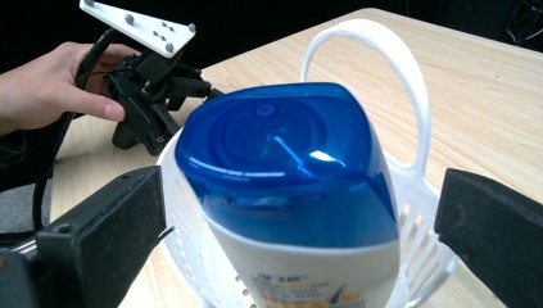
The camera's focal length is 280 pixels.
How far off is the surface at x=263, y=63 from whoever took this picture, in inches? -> 17.8 inches.
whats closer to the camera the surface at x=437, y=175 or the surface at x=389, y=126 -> The surface at x=437, y=175.
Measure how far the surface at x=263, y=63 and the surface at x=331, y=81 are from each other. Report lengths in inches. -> 5.0 inches.
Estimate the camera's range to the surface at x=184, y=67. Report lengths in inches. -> 12.5 inches.
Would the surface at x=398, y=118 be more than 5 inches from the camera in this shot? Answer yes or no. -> Yes.
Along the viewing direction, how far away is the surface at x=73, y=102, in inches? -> 10.0 inches.
